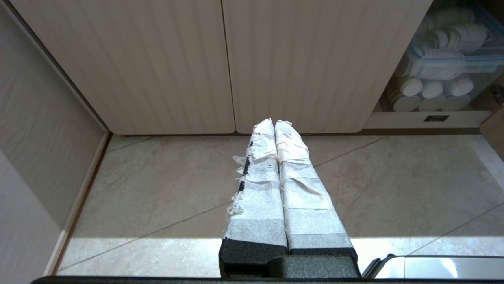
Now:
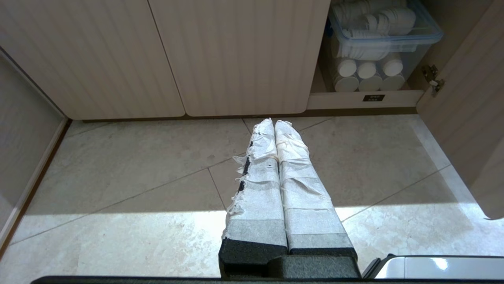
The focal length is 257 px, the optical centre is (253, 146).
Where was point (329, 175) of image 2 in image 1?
[391, 201]
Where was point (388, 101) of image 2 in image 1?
[450, 122]
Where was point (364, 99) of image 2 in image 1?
[426, 119]
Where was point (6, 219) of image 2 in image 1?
[55, 242]
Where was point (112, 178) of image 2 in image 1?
[160, 199]
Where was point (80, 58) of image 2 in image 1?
[137, 74]
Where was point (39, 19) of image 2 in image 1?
[104, 35]
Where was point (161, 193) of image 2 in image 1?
[213, 216]
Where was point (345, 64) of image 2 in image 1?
[410, 83]
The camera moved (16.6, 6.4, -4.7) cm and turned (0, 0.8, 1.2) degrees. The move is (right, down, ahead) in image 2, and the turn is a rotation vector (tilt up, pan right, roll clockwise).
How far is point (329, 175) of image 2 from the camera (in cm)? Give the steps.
Match in image 1: (391, 201)
Lens distortion: small
With the camera's turn undone = (391, 201) rotated by (0, -0.8, -1.2) degrees = (388, 198)
Shift in x = 388 − 329 = 59 px
Pixels from centre = 388 − 253 = 135 px
Depth = (focal length × move right − pixels from centre × move ahead) / shift = (257 × 16.6 − 135 × (-4.7)) / 59 = (4266.2 − (-634.5)) / 59 = 4900.7 / 59 = 83.1 cm
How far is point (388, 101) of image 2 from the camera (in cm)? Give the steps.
Match in image 1: (450, 122)
Lens distortion: small
With the camera's turn undone = (450, 122) rotated by (0, -0.8, -1.2) degrees = (444, 118)
Shift in x = 444 − 388 = 56 px
Pixels from centre = 444 − 253 = 191 px
Depth = (focal length × move right − pixels from centre × move ahead) / shift = (257 × 16.6 − 191 × (-4.7)) / 56 = (4266.2 − (-897.7)) / 56 = 5163.9 / 56 = 92.2 cm
